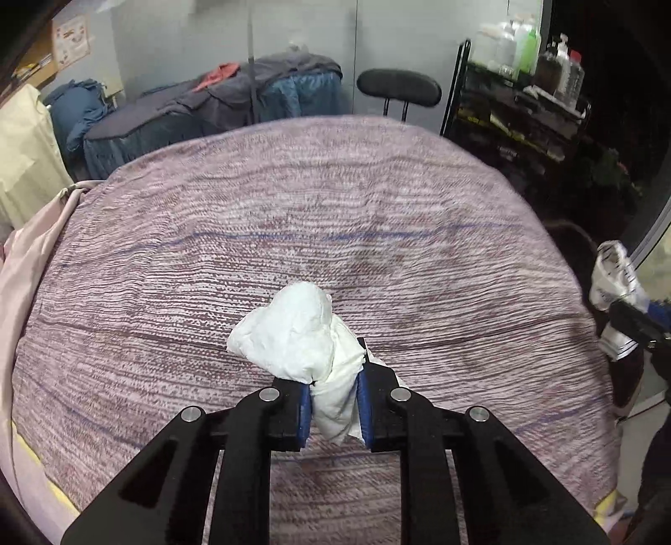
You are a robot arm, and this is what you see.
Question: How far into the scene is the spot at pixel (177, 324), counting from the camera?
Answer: about 5.8 inches

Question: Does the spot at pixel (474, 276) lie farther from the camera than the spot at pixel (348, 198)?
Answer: no

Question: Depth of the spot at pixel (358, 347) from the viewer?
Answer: about 3.9 inches

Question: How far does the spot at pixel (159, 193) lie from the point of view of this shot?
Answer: about 9.0 inches

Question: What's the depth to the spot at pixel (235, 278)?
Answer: about 6.6 inches

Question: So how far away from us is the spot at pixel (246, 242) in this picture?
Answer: about 7.1 inches

